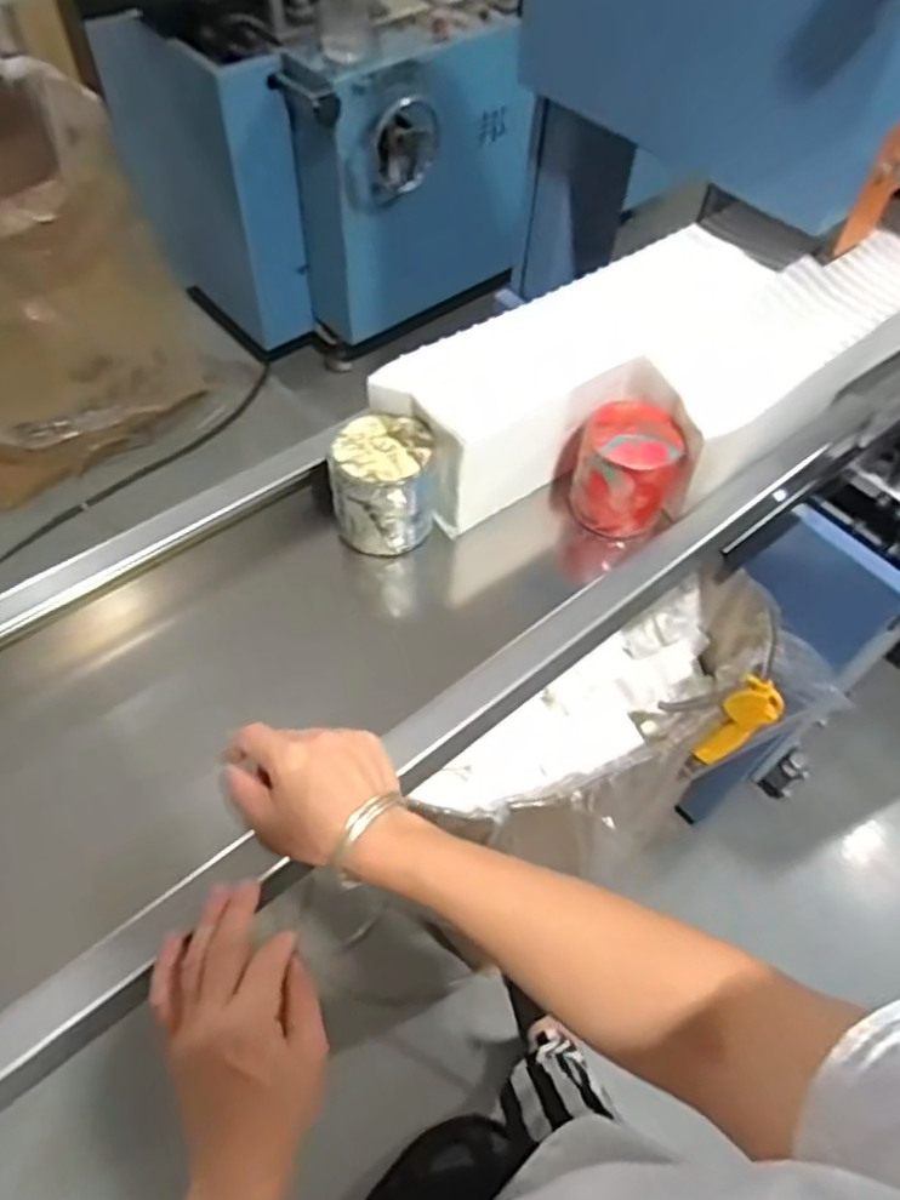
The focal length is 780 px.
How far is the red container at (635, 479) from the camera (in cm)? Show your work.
Endpoints: (625, 400), (625, 540)
Actual size ≈ 12.7 cm
Apparent size = 540 - 400 = 140 px
Distance = focal length × actual size / apparent size = 780 × 12.7 / 140 = 70.8 cm
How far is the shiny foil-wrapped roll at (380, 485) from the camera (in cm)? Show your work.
Endpoints: (380, 412), (380, 557)
Actual size ≈ 12.6 cm
Apparent size = 557 - 412 = 145 px
Distance = focal length × actual size / apparent size = 780 × 12.6 / 145 = 67.8 cm
